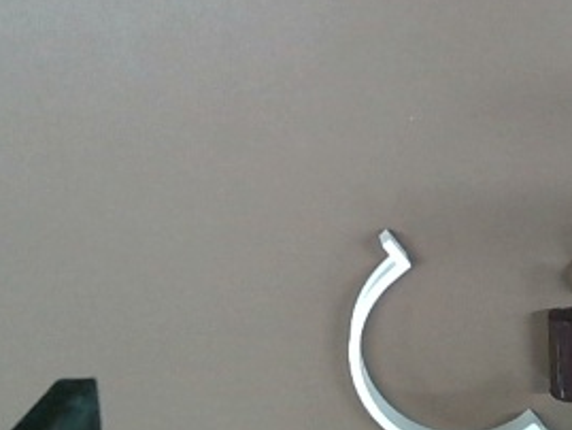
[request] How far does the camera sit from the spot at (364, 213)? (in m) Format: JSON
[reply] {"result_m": 0.599}
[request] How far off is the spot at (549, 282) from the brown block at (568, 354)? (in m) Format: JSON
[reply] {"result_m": 0.052}
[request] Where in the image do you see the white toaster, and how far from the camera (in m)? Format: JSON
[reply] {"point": null, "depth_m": null}
